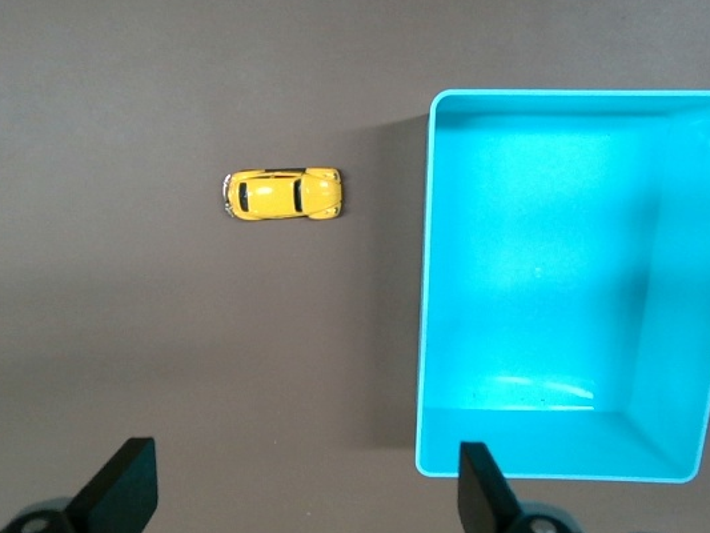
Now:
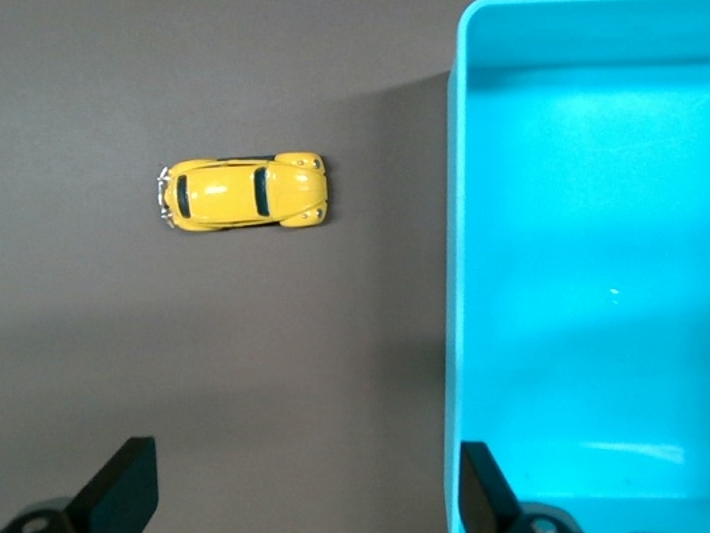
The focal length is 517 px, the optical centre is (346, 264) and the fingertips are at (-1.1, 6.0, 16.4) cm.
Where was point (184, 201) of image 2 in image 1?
[244, 200]
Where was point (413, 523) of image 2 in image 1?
[393, 427]
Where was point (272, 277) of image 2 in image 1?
[301, 253]
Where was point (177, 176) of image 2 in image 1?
[239, 182]
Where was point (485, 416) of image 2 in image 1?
[444, 355]
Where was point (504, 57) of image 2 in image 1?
[467, 108]
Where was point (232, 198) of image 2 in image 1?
[277, 199]
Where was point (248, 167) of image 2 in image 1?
[289, 178]
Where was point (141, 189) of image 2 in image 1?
[209, 189]
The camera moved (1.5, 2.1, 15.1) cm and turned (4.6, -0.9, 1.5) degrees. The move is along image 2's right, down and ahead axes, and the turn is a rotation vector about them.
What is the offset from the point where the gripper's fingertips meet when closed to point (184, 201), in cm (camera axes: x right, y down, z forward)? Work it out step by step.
Match in image 1: (244, 200)
Lens distortion: small
Without the rotation = (244, 200) rotated by (-4.6, 0.9, -1.5) degrees = (252, 244)
Disparity in x = 252 − 184 = 68 px
Pixels from centre = 252 − 346 = -94 px
Depth = (focal length × move right − pixels from centre × move ahead) / disparity = (517 × 1.5 − (-94) × 15.1) / 68 = (775.5 − (-1419.4)) / 68 = 2194.9 / 68 = 32.3 cm
Right of the camera = (x − centre x) × depth / focal length = (184 − 346) × 32.3 / 517 = -10.1 cm
Down from the camera = (y − centre y) × depth / focal length = (201 − 264) × 32.3 / 517 = -3.9 cm
Offset = (right, down, depth) − fingertips = (-10.1, -3.9, 32.3) − (-1.1, 6.0, 16.4) = (-9.0, -9.9, 15.9) cm
Between the fingers? no
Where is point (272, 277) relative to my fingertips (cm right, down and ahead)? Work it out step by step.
Match in image 1: (301, 253)
Lens distortion: small
Without the rotation = (301, 253) rotated by (-4.6, 0.9, -1.5) degrees = (309, 296)
Disparity in x = 309 − 272 = 37 px
Pixels from centre = 309 − 346 = -37 px
Depth = (focal length × move right − pixels from centre × move ahead) / disparity = (517 × 1.5 − (-37) × 15.1) / 37 = (775.5 − (-558.7)) / 37 = 1334.2 / 37 = 36.1 cm
Right of the camera = (x − centre x) × depth / focal length = (272 − 346) × 36.1 / 517 = -5.2 cm
Down from the camera = (y − centre y) × depth / focal length = (277 − 264) × 36.1 / 517 = 0.9 cm
Offset = (right, down, depth) − fingertips = (-5.2, 0.9, 36.1) − (-1.1, 6.0, 16.4) = (-4.1, -5.1, 19.7) cm
Between the fingers? no
